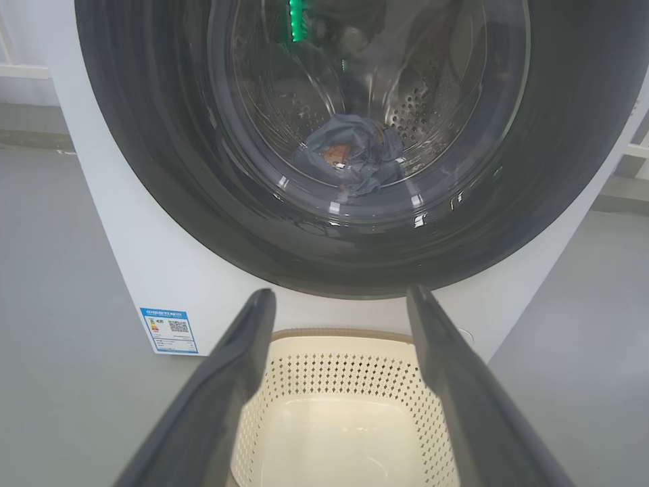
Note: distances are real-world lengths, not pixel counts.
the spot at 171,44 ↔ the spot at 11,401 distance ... 565 millimetres
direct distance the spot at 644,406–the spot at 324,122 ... 737 millimetres
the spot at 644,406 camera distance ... 532 millimetres
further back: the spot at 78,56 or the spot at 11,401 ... the spot at 11,401
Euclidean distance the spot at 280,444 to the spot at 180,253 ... 304 millimetres
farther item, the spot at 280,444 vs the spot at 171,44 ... the spot at 280,444
